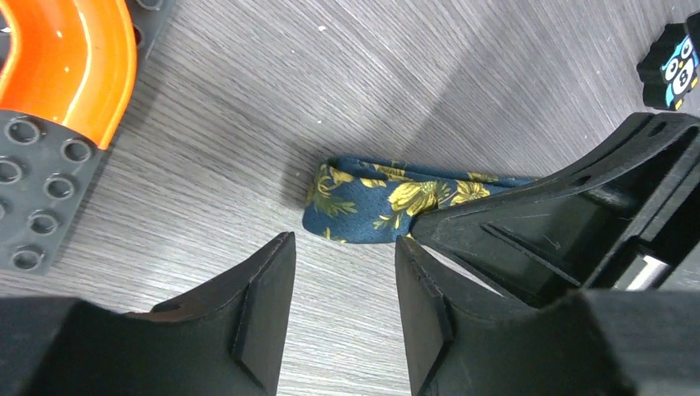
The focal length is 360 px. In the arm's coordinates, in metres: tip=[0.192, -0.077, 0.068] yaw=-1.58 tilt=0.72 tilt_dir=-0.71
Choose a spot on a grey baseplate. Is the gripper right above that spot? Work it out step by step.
Grey baseplate: pixel (49, 157)
Where the gripper would land: (311, 216)
Error right in the picture ≈ -0.098 m
Error up in the picture ≈ 0.038 m
Picture right, in the arm's axes = (cos(yaw), sin(yaw)) = (cos(-1.58), sin(-1.58)) = (-0.009, -1.000)
Picture up, in the arm's axes = (-sin(yaw), cos(yaw)) = (1.000, -0.009)
Move = error right × picture right + error up × picture up = -0.098 × (-0.009, -1.000) + 0.038 × (1.000, -0.009) = (0.039, 0.098) m
New position = tip + move = (0.192, -0.077) + (0.039, 0.098) = (0.231, 0.021) m
Distance to move = √(0.039² + 0.098²) = 0.105 m
Lined up (within 0.02 m)? 0.105 ≥ 0.02, so no
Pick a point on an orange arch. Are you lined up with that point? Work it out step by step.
Orange arch: pixel (68, 69)
Where the gripper would land: (311, 216)
Error right in the picture ≈ -0.084 m
Error up in the picture ≈ 0.068 m
Picture right, in the arm's axes = (cos(yaw), sin(yaw)) = (cos(-1.58), sin(-1.58)) = (-0.009, -1.000)
Picture up, in the arm's axes = (-sin(yaw), cos(yaw)) = (1.000, -0.009)
Move = error right × picture right + error up × picture up = -0.084 × (-0.009, -1.000) + 0.068 × (1.000, -0.009) = (0.069, 0.083) m
New position = tip + move = (0.192, -0.077) + (0.069, 0.083) = (0.261, 0.006) m
Distance to move = √(0.069² + 0.083²) = 0.108 m
Lined up (within 0.02 m)? 0.108 ≥ 0.02, so no
